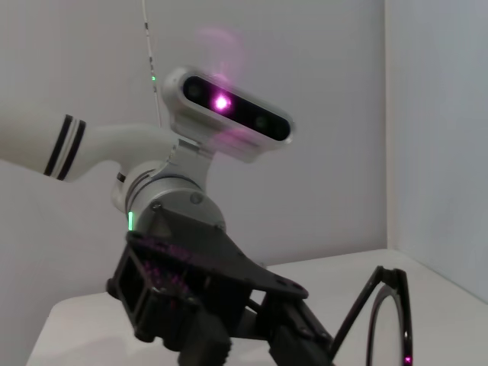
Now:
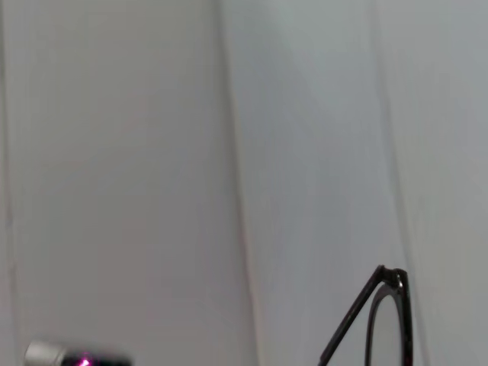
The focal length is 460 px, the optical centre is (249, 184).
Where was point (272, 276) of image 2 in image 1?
[413, 87]
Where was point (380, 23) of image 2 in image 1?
out of view
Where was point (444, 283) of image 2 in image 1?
out of view
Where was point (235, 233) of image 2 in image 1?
[375, 38]
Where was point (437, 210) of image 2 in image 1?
out of view
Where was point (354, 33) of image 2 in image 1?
out of view
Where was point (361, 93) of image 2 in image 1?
out of view
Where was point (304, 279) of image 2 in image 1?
[455, 89]
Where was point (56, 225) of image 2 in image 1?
[191, 15]
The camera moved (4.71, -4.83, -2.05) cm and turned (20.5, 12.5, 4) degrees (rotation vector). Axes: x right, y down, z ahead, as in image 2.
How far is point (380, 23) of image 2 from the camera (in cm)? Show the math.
In image 1: out of view, so can't triangulate
Depth by eye: about 50.2 cm
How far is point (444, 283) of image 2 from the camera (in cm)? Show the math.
In image 1: out of view, so can't triangulate
Depth by eye: about 45.4 cm
